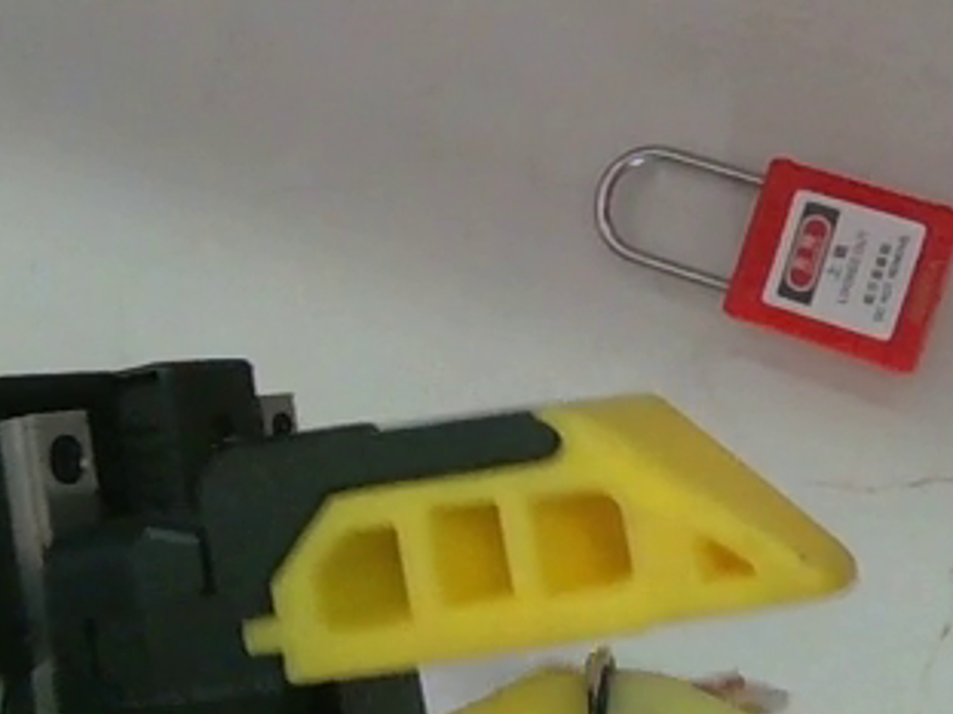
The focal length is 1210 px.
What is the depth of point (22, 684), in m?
0.14
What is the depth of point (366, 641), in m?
0.13
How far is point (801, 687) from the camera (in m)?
0.29
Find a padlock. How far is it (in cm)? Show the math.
Position in the image: (841, 271)
Edges: (743, 320), (795, 163)
Size in pixels = √((795 − 743)² + (320 − 163)²) = 165 px
Real size ≈ 3.8 cm
Distance from the camera = focal length × real size ÷ size in pixels = 1210 × 3.8 ÷ 165 = 27.9 cm
